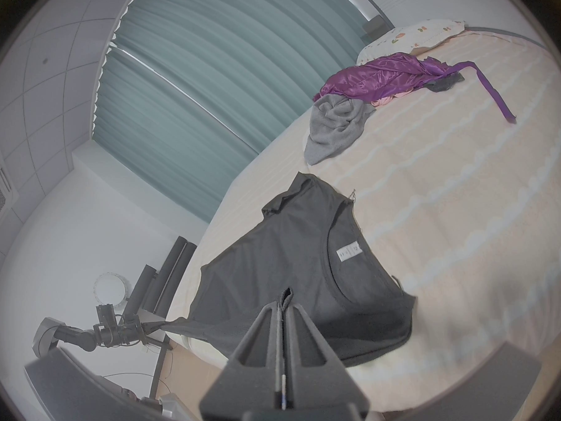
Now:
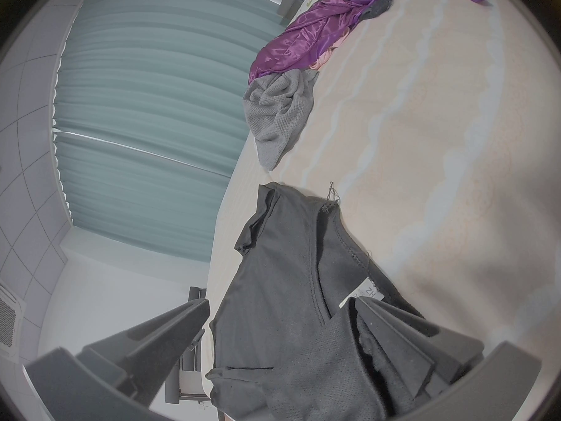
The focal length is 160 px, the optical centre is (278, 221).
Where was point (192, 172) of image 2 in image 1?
[225, 134]
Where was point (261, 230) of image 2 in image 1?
[289, 203]
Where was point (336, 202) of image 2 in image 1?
[352, 201]
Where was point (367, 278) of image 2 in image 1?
[356, 242]
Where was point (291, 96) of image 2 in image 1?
[349, 121]
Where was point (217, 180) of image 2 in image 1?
[244, 150]
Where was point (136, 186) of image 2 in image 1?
[168, 125]
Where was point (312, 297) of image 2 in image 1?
[320, 247]
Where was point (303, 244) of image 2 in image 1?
[323, 218]
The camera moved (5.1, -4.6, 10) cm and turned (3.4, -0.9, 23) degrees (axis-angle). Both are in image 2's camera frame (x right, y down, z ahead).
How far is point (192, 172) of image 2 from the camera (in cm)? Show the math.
Same point in image 1: (225, 134)
Lens distortion: too large to triangulate
Estimated depth ≈ 153.7 cm
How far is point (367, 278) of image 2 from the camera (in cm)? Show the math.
Same point in image 1: (356, 242)
Lens distortion: too large to triangulate
Estimated depth ≈ 10.2 cm
